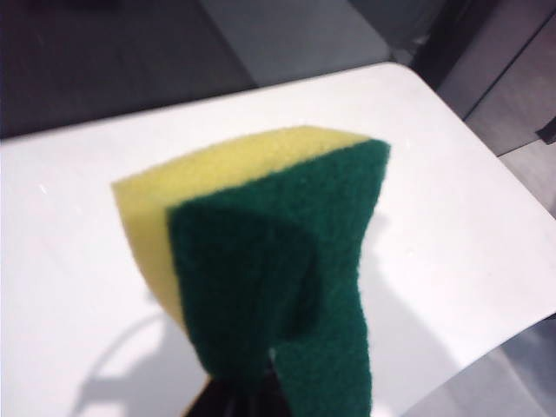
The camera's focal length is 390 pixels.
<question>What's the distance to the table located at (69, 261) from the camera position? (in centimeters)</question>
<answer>37.4</answer>
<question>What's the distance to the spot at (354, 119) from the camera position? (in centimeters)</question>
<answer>58.7</answer>
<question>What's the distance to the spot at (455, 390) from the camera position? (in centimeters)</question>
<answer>116.4</answer>
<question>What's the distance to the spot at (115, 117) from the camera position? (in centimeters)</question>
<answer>48.1</answer>
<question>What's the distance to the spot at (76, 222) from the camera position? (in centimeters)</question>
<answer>39.6</answer>
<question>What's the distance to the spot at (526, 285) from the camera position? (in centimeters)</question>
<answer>49.3</answer>
